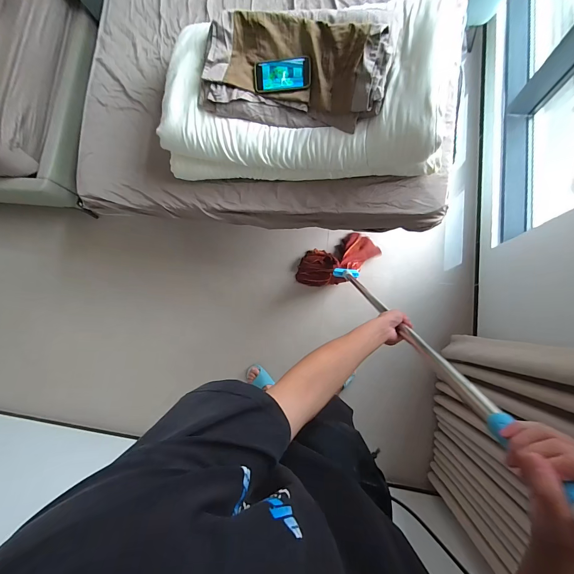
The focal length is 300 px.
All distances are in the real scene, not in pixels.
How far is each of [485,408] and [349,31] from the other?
92.3 centimetres

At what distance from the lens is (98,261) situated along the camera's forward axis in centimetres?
186.9

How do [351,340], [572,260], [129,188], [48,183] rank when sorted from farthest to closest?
[48,183] → [129,188] → [572,260] → [351,340]

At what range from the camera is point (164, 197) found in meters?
1.108

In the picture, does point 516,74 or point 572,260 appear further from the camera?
point 516,74

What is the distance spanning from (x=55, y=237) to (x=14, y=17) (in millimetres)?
1046

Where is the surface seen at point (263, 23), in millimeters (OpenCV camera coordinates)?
(-65, -741, 829)

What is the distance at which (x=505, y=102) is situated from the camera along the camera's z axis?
51.04 inches

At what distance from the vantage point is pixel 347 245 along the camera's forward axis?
1.477 m

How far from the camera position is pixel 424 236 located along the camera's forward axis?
1616 millimetres

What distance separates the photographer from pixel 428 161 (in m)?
0.896

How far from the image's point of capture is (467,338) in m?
1.230

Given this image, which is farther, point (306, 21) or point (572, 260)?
point (572, 260)

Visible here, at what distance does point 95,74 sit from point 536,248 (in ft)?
5.995

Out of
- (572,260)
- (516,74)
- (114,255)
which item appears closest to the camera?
(572,260)

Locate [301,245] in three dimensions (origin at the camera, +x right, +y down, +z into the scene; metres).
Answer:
(0.076, -0.220, 1.575)

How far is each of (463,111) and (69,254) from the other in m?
2.429

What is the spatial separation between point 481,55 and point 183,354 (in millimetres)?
2150

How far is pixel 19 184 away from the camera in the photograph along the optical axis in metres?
1.448

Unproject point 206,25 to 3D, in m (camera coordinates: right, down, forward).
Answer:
(-0.249, -0.807, 0.914)

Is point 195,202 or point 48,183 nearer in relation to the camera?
point 195,202

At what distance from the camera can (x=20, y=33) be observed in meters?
1.378

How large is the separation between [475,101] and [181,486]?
6.544 ft
